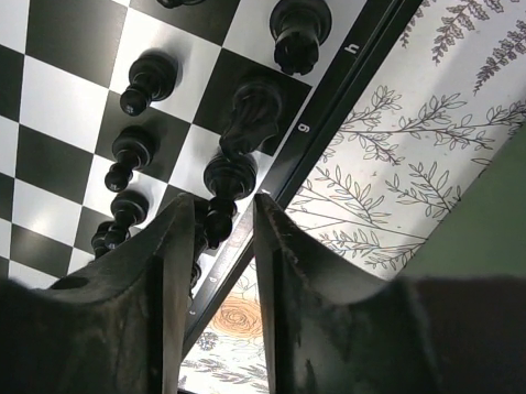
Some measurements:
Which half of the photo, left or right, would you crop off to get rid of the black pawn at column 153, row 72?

Left

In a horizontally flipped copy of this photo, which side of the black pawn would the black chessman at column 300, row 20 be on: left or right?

Left

